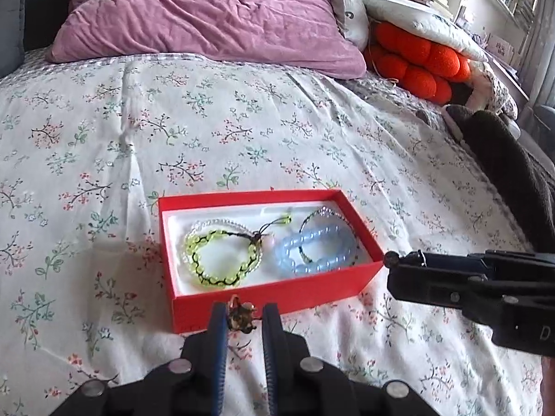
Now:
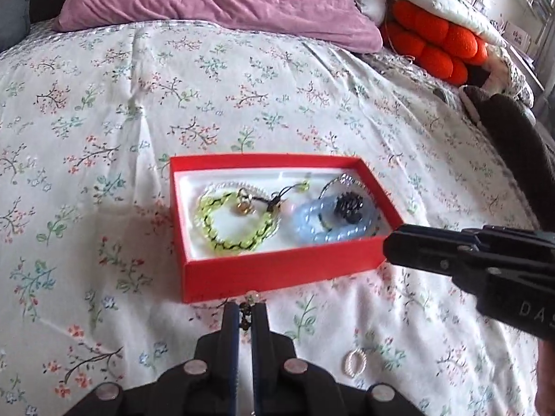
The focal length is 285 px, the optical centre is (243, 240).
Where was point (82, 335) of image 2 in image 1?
[80, 363]
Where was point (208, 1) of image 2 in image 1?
[195, 33]
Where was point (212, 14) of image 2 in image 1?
[199, 46]
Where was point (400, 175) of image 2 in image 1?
[382, 201]
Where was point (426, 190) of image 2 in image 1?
[408, 214]
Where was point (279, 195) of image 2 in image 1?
[260, 231]
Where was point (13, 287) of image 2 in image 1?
[14, 317]
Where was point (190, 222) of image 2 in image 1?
[178, 259]
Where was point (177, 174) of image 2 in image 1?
[165, 213]
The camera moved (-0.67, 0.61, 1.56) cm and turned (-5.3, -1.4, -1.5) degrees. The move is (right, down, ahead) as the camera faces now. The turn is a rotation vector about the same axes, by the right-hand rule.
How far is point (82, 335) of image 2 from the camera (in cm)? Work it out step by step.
In image 1: (80, 363)
Lens distortion: too large to triangulate
Depth by eye ≈ 16.3 cm
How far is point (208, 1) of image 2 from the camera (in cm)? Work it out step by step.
In image 1: (195, 33)
Lens distortion: too large to triangulate
Depth by eye ≈ 44.1 cm
